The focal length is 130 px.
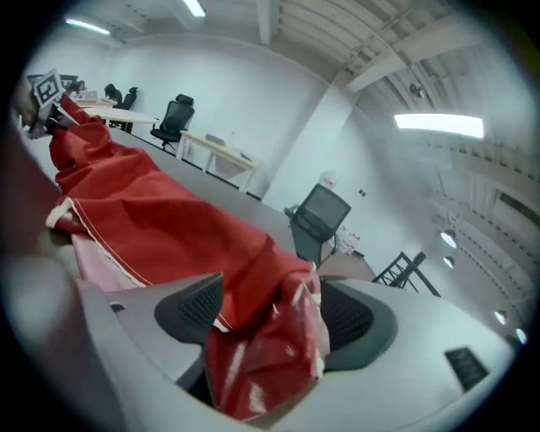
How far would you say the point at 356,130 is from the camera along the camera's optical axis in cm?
185.4

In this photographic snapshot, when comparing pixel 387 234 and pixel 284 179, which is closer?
pixel 284 179

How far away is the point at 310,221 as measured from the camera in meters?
1.308

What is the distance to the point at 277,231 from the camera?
456 millimetres

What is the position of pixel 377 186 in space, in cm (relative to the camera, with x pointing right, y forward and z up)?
(239.5, 232.7, 62.1)

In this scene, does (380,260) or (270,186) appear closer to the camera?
(270,186)

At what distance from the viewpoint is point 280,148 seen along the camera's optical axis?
6.921 feet

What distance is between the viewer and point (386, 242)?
304.9cm

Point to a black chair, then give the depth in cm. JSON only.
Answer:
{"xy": [318, 218], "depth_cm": 129.6}

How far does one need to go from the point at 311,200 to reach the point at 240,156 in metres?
1.017

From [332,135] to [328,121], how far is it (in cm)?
23.1

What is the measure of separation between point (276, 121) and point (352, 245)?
10.401 ft

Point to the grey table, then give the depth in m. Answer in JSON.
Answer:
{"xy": [221, 192], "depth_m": 0.470}

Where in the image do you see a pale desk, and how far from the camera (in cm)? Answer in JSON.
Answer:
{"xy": [224, 155], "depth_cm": 131.1}

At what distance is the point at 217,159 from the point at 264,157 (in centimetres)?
87.6

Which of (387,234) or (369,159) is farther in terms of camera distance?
(387,234)

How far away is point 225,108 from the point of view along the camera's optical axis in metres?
1.767

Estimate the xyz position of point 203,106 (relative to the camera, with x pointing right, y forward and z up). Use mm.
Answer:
(-1186, 1728, 1934)

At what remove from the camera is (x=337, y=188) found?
237.3cm

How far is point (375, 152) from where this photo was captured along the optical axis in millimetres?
1999
